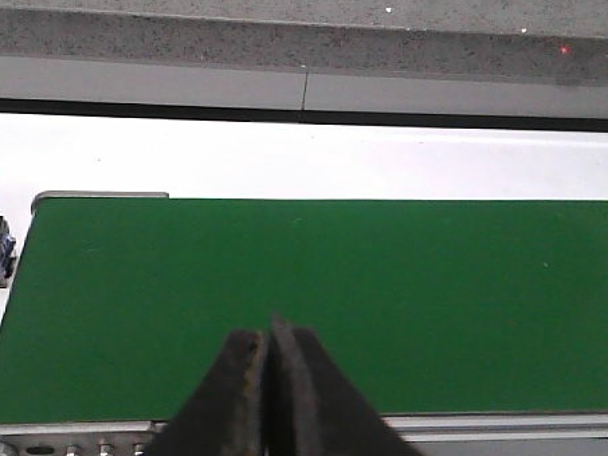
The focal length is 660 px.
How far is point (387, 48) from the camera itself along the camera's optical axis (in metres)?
0.542

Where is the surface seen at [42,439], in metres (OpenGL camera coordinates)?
(-0.111, -0.090, -0.276)

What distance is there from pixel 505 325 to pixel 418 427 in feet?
0.255

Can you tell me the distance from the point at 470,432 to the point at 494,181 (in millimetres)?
286

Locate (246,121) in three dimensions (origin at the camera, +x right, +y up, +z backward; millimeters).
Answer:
(-51, 95, -583)

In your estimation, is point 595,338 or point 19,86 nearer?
point 595,338

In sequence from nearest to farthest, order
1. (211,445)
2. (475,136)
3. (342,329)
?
(211,445), (342,329), (475,136)

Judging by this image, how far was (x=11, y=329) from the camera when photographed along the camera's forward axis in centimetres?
31.3

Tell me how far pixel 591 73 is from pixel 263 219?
35.3 cm

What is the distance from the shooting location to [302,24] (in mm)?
520

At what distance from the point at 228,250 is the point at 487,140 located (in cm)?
32.4

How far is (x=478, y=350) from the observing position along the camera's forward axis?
0.332 metres

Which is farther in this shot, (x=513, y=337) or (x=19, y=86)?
(x=19, y=86)

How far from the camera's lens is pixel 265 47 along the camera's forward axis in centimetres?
53.2

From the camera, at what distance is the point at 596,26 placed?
0.570 metres

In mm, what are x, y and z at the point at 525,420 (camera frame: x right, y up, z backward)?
(101, -88, -311)

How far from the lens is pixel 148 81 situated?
550 millimetres

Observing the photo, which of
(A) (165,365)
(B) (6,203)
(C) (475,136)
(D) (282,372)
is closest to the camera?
(D) (282,372)

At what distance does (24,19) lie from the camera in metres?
0.496

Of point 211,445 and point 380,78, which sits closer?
point 211,445

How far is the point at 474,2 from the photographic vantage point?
58.3 centimetres

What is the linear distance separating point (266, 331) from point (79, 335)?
0.295 feet

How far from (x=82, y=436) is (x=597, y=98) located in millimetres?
523
